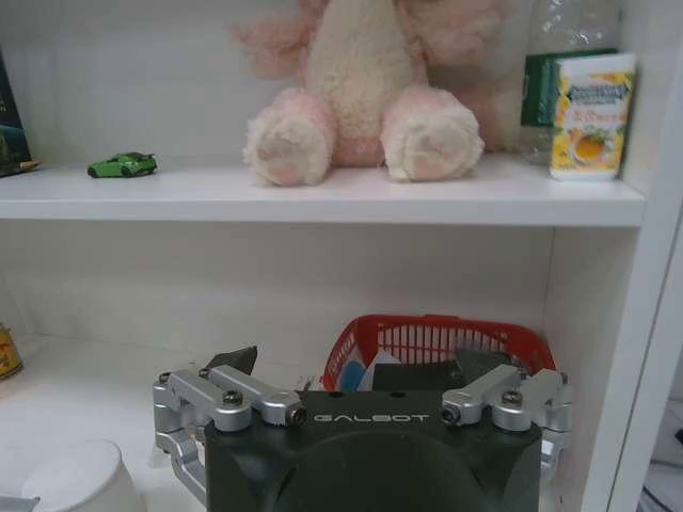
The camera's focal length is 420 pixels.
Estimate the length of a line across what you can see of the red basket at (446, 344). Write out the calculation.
Actual span ≈ 26.0 cm
Opposite edges: (330, 354), (539, 337)
Span in the image = sqrt((539 - 330)^2 + (354 - 337)^2) = 210 px
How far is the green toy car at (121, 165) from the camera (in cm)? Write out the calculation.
Actual span ≈ 7.0 cm
Opposite edges: (92, 165), (156, 165)
Span in the image = 156 - 92 = 64 px
Depth = focal length * actual span / span in the image = 420 * 7.0 / 64 = 45.9 cm
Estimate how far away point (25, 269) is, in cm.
78.2
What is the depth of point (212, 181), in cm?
39.3
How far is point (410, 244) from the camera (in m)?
0.553
